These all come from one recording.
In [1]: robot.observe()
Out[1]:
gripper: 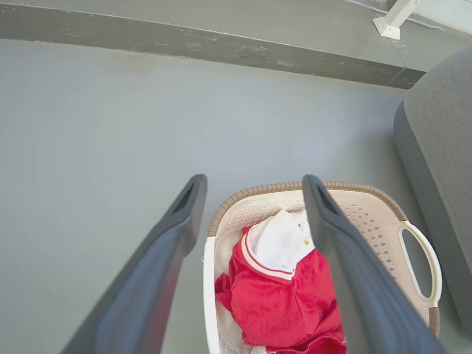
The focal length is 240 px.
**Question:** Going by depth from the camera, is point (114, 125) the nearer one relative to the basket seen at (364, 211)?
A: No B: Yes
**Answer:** A

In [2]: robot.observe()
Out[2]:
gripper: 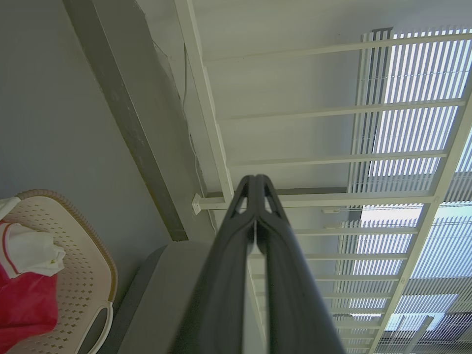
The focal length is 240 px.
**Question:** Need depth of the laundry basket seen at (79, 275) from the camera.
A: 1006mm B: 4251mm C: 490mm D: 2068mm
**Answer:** C

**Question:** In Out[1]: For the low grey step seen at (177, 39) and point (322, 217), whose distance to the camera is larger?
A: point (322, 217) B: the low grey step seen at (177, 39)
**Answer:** B

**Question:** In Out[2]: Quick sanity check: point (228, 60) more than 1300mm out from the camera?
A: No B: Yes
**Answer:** A

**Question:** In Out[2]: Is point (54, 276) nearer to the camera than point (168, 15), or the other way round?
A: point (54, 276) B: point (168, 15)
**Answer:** A

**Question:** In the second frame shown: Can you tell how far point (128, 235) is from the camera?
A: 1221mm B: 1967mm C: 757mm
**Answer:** C

